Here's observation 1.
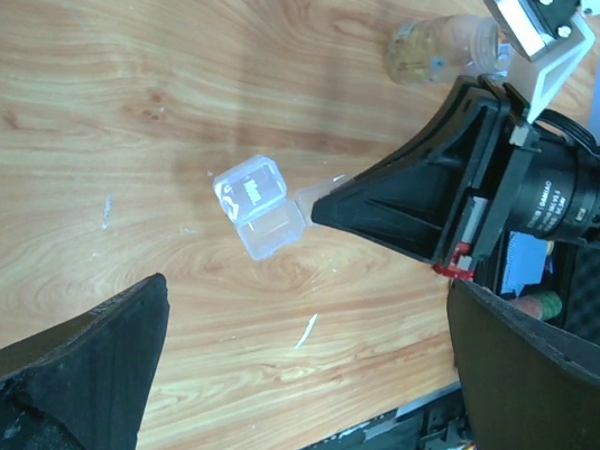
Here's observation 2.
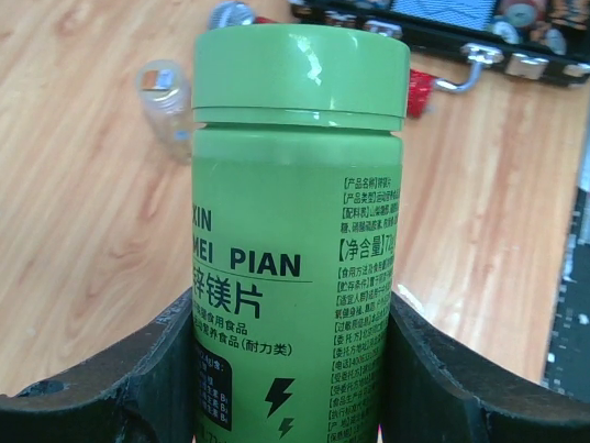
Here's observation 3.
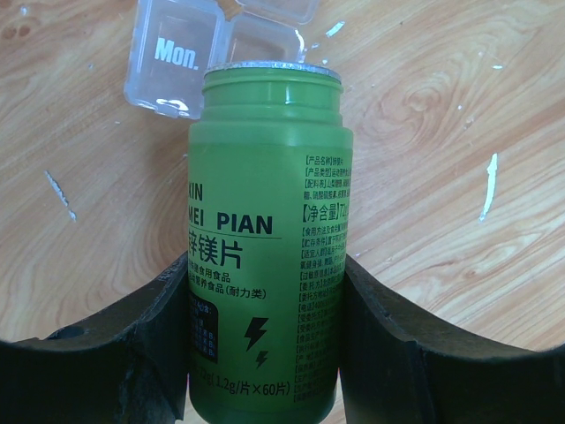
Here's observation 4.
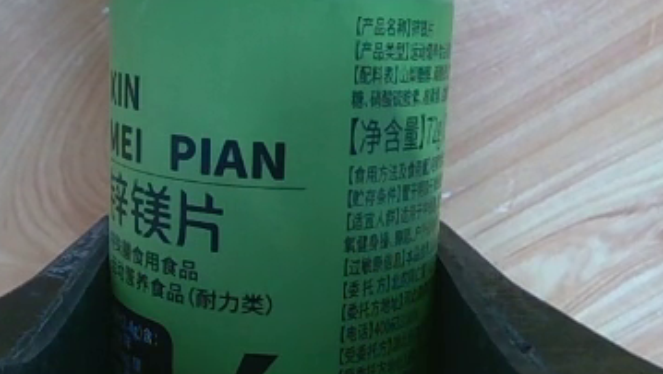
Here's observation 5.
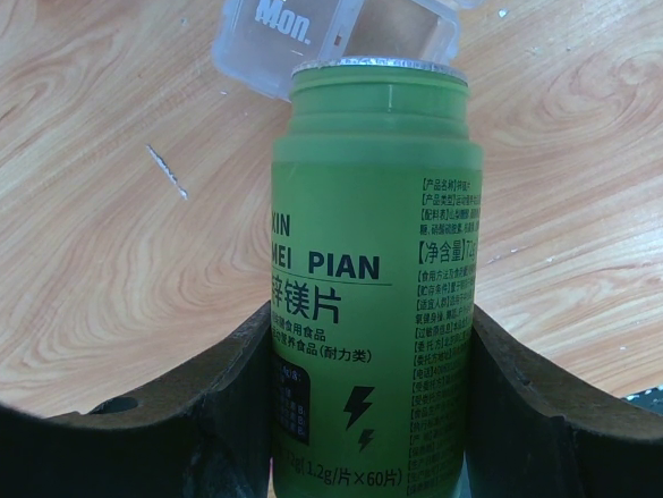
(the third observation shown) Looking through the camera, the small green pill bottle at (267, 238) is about 0.10m away.
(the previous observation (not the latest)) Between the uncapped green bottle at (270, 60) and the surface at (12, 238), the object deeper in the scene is the surface at (12, 238).
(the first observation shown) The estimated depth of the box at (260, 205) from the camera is 0.30m.
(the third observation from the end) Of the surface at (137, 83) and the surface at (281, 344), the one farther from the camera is the surface at (137, 83).
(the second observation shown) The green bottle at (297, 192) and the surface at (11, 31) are 0.59m apart.
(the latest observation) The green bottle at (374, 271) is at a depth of 0.10m.
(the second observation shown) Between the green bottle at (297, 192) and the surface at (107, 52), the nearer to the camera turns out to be the green bottle at (297, 192).
